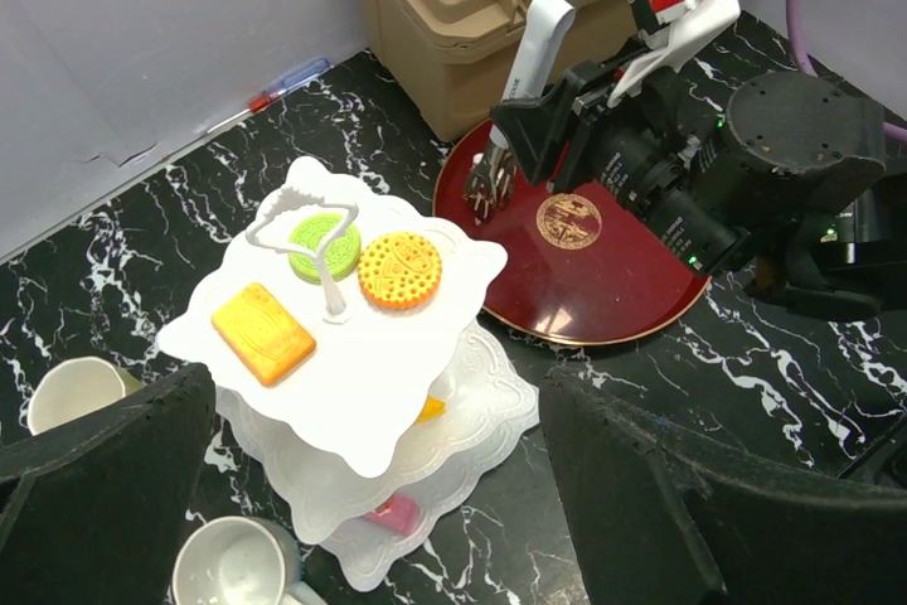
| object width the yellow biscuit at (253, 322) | 0.036 m |
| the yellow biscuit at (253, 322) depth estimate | 0.303 m |
